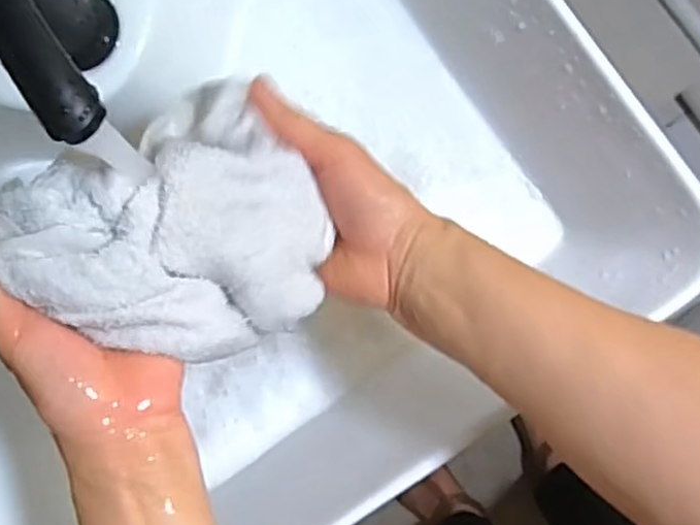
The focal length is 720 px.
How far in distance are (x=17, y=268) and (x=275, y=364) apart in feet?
0.77

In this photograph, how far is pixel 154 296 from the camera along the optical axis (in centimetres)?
32.7

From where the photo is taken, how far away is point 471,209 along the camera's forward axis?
50.5cm

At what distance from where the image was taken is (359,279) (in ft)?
1.25

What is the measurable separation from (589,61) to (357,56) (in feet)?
0.56

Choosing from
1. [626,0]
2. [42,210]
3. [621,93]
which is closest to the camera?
[42,210]

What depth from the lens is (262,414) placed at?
51.0 centimetres

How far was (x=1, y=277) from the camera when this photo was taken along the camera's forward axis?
308 millimetres

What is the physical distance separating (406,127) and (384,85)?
34 millimetres

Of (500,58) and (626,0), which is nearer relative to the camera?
(500,58)

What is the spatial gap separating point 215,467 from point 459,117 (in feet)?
0.98

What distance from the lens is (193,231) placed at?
0.34 meters

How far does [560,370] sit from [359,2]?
1.021 feet

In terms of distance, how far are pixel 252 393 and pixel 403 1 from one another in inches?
11.49

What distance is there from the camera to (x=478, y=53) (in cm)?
46.8

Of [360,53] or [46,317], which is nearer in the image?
[46,317]

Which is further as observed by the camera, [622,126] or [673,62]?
[673,62]

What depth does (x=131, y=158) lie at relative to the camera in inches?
12.97

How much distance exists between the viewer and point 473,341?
34.2 cm

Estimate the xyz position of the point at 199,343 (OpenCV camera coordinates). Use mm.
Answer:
(-74, 39, 345)

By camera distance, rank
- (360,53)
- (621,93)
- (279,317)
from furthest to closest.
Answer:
(360,53) > (621,93) > (279,317)

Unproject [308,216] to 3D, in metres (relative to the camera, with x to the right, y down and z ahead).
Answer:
(-0.022, -0.024, 0.369)

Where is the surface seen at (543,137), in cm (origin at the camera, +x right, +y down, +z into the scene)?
(12.1, -8.0, 46.9)
